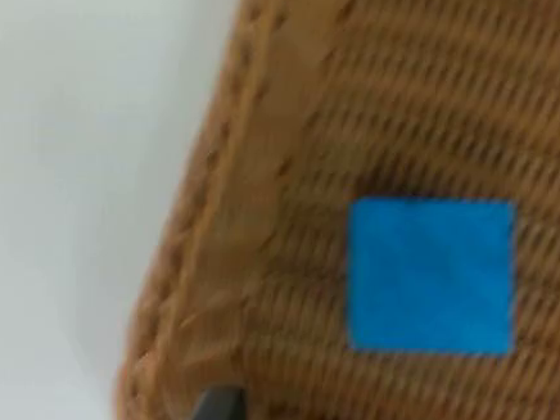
the spot at <107, 72> distance from lens	32.1 centimetres
camera depth of the spot at <73, 382>	31.9 centimetres
the spot at <185, 26> camera range	32.1 centimetres
the spot at <510, 405> observed depth	30.2 centimetres
